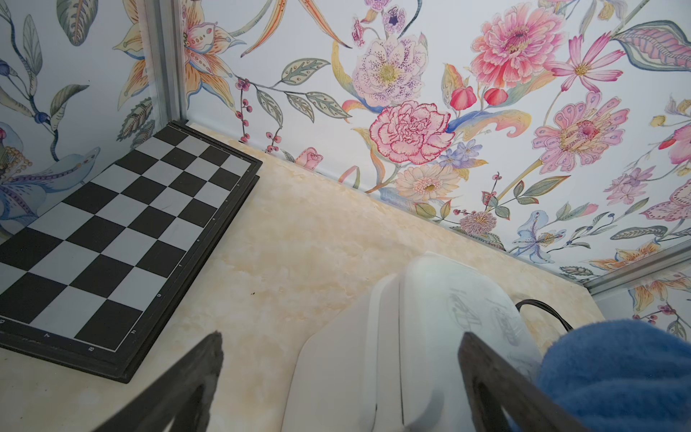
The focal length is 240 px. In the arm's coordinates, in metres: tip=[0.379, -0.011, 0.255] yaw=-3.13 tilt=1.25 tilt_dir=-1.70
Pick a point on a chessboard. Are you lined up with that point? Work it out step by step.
Chessboard: pixel (99, 269)
Going straight down, the gripper lands at: (253, 413)
Error right in the image ≈ -0.184 m
Error up in the image ≈ 0.101 m
Image right, in the arm's axes = (cos(yaw), sin(yaw)) = (cos(-3.13), sin(-3.13)) = (-1.000, -0.012)
Image up, in the arm's axes = (-sin(yaw), cos(yaw)) = (0.012, -1.000)
Move = error right × image right + error up × image up = -0.184 × (-1.000, -0.012) + 0.101 × (0.012, -1.000) = (0.185, -0.099) m
New position = tip + move = (0.379, -0.011) + (0.185, -0.099) = (0.564, -0.110) m
Distance to move = √(0.185² + (-0.099)²) = 0.210 m
Lined up (within 0.02 m)? 0.210 ≥ 0.02, so no
